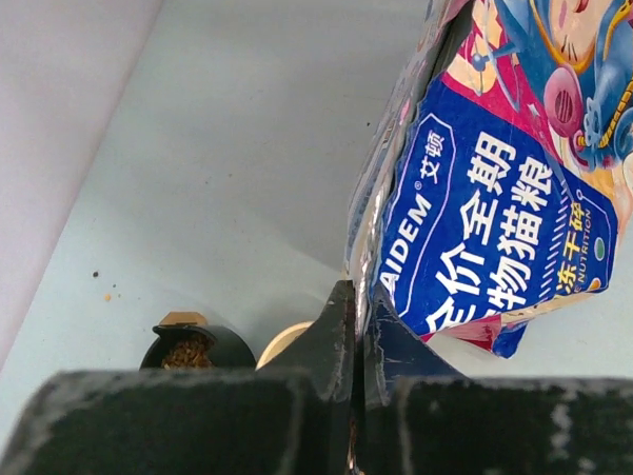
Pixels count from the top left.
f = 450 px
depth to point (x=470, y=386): 0.033 metres
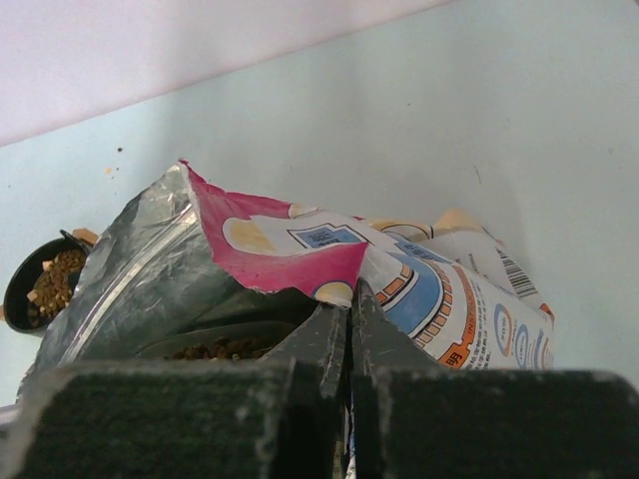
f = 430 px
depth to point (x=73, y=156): 0.771 metres
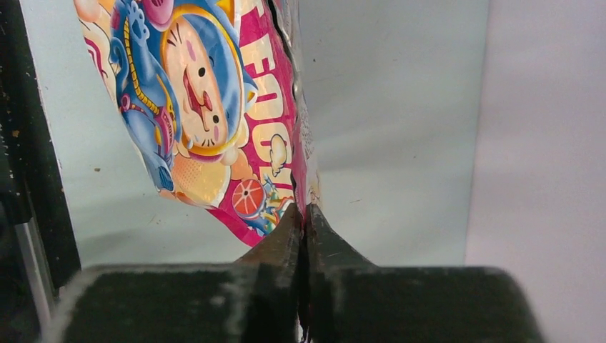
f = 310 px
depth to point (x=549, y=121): 0.529 metres
